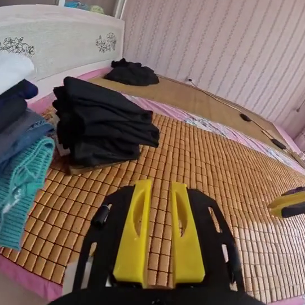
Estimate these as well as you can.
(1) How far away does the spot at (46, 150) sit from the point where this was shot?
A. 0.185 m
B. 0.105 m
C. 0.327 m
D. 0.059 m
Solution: C
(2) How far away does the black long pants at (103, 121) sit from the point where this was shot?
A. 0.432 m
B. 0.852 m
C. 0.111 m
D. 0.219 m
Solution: A
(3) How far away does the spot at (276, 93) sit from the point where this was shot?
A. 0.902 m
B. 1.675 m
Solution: B
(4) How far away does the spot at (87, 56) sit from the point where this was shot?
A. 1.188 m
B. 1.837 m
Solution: A
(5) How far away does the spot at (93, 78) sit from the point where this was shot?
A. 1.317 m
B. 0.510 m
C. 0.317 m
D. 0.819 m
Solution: A
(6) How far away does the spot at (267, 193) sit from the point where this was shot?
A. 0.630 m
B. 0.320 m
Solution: A
